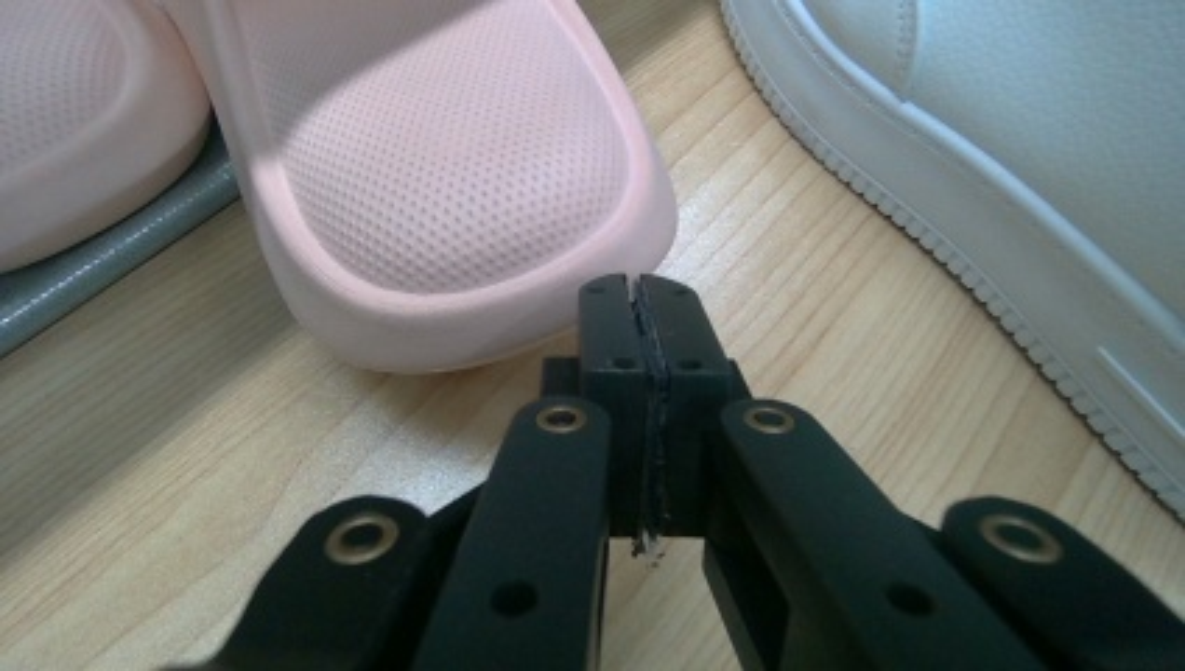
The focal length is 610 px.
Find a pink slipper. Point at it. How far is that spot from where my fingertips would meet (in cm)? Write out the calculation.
Where the fingertips would meet: pixel (646, 346), depth ≈ 11.2 cm
Pink slipper: pixel (445, 180), depth ≈ 11.5 cm
Forward = object depth - fingertip depth = 11.5 - 11.2 = 0.3 cm
Right of the fingertips ≈ -3.8 cm
Down from the fingertips ≈ -3.1 cm
Straight-line distance = sqrt(forward^2 + right^2 + down^2) = sqrt(0.3^2 + (-3.8)^2 + (-3.1)^2) = 4.9 cm
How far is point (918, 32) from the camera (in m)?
0.15
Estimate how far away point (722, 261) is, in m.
0.17
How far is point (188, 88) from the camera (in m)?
0.15
